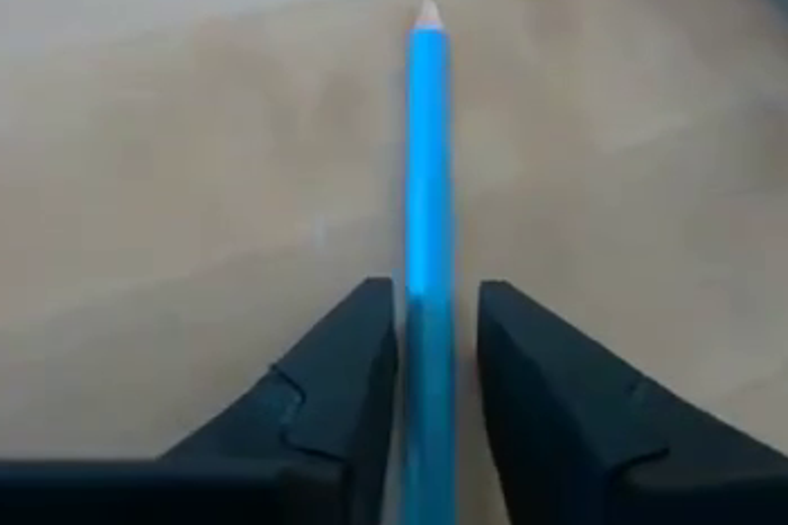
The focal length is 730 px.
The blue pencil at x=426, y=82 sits 4 cm from the gripper's fingertips.
